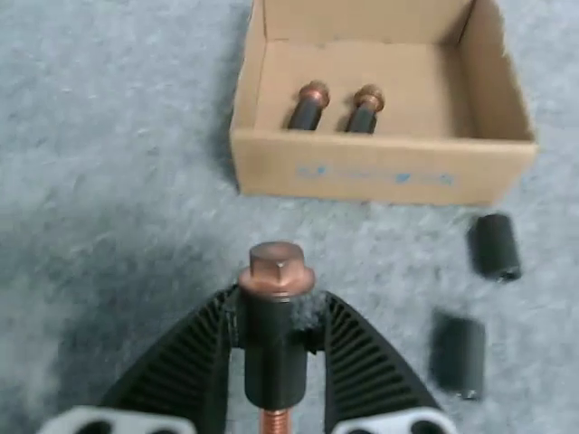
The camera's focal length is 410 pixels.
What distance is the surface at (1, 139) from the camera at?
10.5 in.
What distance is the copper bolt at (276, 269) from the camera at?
4.1 in.
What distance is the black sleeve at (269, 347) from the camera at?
4.2 in.
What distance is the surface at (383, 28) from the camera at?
12.0 in.
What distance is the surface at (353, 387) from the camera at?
3.4 in.
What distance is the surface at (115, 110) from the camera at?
11.0 in.
